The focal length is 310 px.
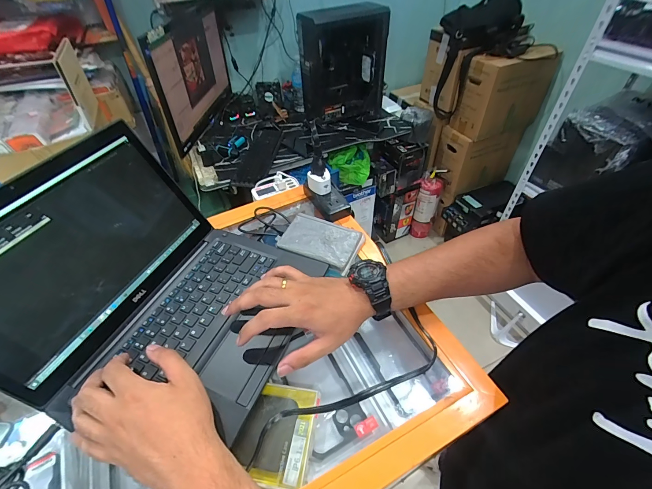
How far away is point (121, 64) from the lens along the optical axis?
129.0 cm

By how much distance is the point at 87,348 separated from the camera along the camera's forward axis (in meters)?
0.380

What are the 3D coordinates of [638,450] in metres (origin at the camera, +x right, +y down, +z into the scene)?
(0.193, 0.127, 0.192)

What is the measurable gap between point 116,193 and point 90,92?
0.971 metres

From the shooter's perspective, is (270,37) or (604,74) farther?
(270,37)

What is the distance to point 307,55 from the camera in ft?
4.673

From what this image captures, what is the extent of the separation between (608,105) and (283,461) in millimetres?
1427

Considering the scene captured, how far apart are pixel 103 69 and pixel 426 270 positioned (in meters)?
1.429

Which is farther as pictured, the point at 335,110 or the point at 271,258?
the point at 335,110

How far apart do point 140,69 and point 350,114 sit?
0.943 m

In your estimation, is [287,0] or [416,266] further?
[287,0]

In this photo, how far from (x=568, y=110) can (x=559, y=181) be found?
27.5 centimetres

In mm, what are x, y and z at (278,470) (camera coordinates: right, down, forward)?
(-50, 240, 331)

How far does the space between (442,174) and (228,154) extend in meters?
1.177

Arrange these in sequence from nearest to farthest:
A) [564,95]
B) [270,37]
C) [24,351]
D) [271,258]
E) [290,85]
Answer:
[24,351]
[271,258]
[564,95]
[270,37]
[290,85]

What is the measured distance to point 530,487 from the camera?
0.245m

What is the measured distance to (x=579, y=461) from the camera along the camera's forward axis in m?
0.221

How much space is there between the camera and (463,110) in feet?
5.231

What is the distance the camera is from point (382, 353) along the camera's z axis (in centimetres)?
43.9

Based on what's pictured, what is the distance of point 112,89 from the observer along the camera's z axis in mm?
1146

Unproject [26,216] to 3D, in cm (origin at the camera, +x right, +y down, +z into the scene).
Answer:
(-32.4, -3.0, 33.7)

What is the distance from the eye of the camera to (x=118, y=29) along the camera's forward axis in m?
1.163

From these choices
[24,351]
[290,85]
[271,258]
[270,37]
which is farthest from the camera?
[290,85]
